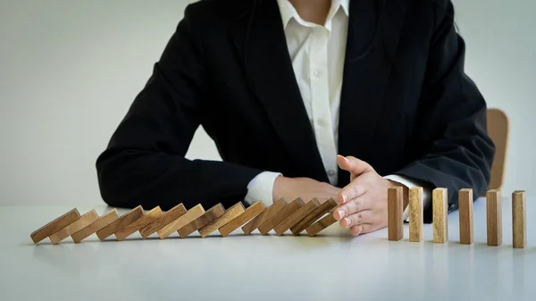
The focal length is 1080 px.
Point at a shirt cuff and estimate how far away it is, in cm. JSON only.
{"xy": [410, 186], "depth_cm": 168.9}
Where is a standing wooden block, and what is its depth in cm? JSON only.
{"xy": [519, 219], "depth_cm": 139.3}
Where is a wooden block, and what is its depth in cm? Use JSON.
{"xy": [465, 216], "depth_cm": 142.1}
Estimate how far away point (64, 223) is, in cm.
148.2
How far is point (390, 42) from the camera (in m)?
2.088
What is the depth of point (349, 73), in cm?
207.7
